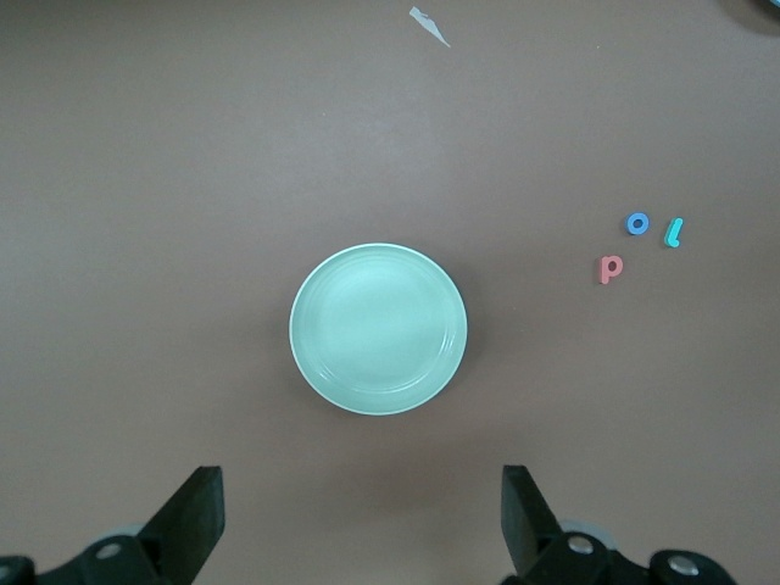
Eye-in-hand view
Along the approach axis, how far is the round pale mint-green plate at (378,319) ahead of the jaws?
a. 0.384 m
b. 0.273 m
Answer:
a
